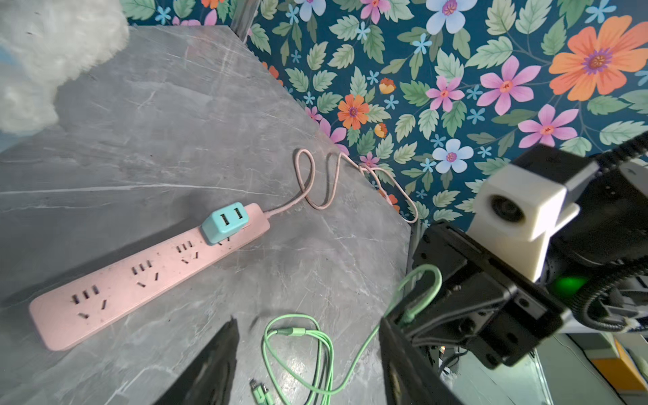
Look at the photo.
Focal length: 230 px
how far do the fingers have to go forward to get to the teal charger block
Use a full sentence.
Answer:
To be level with the teal charger block, the gripper must still advance 15.3 centimetres.
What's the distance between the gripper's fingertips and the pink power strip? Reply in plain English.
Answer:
Straight-line range from the fingertips to the pink power strip: 21.7 centimetres.
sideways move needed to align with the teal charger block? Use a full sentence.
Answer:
The side-to-side move that centers the gripper on the teal charger block is 9.6 centimetres left.
